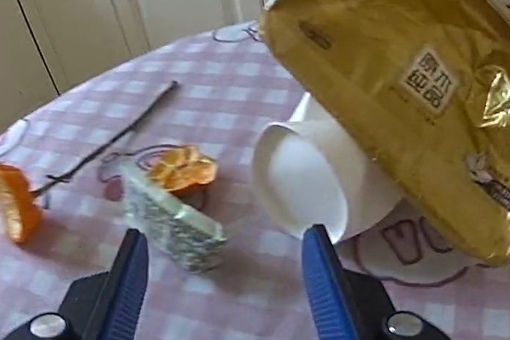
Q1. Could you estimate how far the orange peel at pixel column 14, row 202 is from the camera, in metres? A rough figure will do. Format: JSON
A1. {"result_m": 0.20}

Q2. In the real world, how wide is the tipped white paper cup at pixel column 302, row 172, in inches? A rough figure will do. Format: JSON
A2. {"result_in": 2}

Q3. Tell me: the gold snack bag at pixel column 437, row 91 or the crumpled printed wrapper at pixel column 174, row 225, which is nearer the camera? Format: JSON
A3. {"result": "gold snack bag"}

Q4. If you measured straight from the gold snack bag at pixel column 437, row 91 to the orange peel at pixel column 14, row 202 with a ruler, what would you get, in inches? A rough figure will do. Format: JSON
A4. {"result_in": 7}

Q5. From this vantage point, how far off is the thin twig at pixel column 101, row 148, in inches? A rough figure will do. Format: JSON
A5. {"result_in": 10}

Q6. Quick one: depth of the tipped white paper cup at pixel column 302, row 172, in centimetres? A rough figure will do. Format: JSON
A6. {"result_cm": 17}

